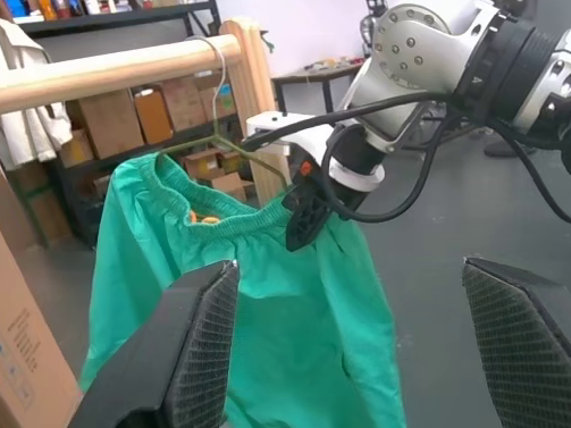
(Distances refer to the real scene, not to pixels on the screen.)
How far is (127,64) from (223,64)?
76 millimetres

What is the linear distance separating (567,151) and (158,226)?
0.349 m

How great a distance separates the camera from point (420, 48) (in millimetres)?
282

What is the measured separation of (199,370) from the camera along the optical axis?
0.246 feet

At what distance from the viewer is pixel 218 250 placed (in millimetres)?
430

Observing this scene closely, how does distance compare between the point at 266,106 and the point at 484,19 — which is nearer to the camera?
the point at 484,19

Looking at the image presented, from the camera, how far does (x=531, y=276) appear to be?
0.271 feet

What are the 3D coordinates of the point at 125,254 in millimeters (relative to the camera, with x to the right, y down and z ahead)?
(-158, 41, 456)

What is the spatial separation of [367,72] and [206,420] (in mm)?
280

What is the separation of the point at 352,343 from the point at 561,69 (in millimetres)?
271

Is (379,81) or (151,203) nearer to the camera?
(379,81)

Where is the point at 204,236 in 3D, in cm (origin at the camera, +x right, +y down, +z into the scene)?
(-7.5, 2.2, 42.8)

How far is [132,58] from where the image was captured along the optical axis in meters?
0.371

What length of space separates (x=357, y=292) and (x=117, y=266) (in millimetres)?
240

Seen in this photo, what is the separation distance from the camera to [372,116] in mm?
315

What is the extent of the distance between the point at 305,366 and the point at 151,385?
43.9cm

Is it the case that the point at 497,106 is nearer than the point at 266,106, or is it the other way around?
the point at 497,106

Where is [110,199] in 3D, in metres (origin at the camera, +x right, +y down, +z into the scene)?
(-0.171, -0.014, 0.455)

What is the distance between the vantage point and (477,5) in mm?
275

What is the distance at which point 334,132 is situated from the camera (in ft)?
1.078

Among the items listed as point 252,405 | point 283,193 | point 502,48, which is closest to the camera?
point 502,48

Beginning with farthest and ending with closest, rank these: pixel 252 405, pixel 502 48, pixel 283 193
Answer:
pixel 252 405
pixel 283 193
pixel 502 48

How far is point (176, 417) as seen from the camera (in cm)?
6.4
